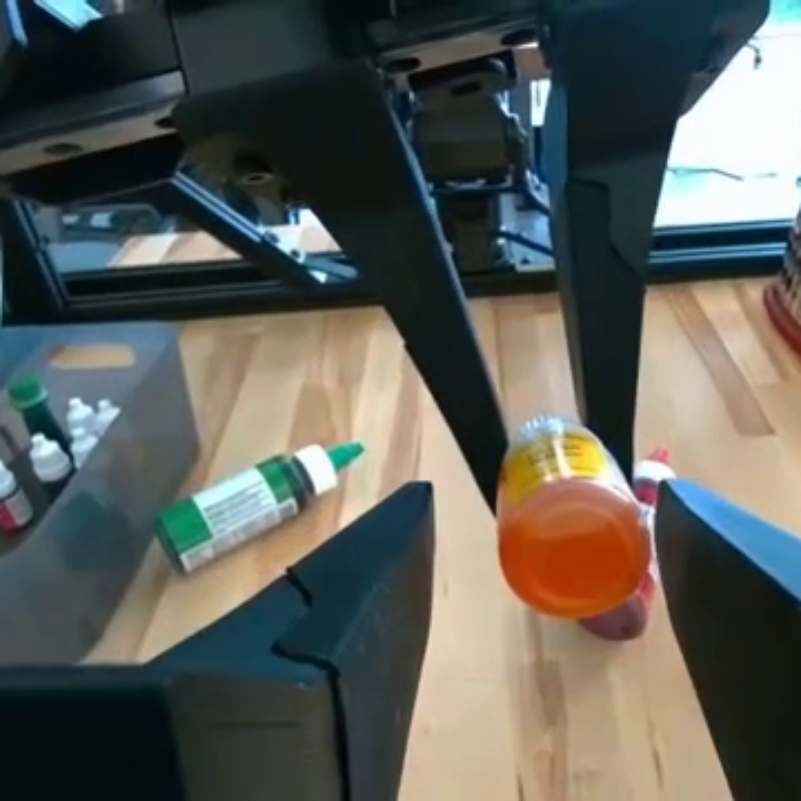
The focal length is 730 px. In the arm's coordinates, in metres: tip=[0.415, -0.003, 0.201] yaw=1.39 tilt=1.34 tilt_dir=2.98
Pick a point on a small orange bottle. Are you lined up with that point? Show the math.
Small orange bottle: at (572, 535)
Where the gripper would land, going straight down: (561, 516)
Gap right in the picture ~ 0.001 m
Gap up in the picture ~ -0.016 m
Picture right, in the arm's axes = (cos(yaw), sin(yaw)) = (cos(1.39), sin(1.39)) = (0.180, 0.984)
Picture up, in the arm's axes = (-sin(yaw), cos(yaw)) = (-0.984, 0.180)
Move = gap right * picture right + gap up * picture up = 0.001 * (0.180, 0.984) + (-0.016) * (-0.984, 0.180) = (0.016, -0.002) m
Goal = tip + move = (0.415, -0.003) + (0.016, -0.002) = (0.431, -0.005) m
Distance to move = sqrt(0.016**2 + (-0.002)**2) = 0.016 m
Lined up (within 0.02 m)? 0.016 < 0.02, so yes
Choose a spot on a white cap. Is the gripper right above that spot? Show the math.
White cap: at (47, 457)
Where the gripper would land, going straight down: (561, 516)
Gap right in the picture ~ -0.278 m
Gap up in the picture ~ 0.238 m
Picture right, in the arm's axes = (cos(yaw), sin(yaw)) = (cos(1.39), sin(1.39)) = (0.180, 0.984)
Picture up, in the arm's axes = (-sin(yaw), cos(yaw)) = (-0.984, 0.180)
Move = gap right * picture right + gap up * picture up = -0.278 * (0.180, 0.984) + 0.238 * (-0.984, 0.180) = (-0.284, -0.231) m
Goal = tip + move = (0.415, -0.003) + (-0.284, -0.231) = (0.131, -0.234) m
Distance to move = sqrt((-0.284)**2 + (-0.231)**2) = 0.366 m
Lined up (within 0.02 m)? 0.366 >= 0.02, so no
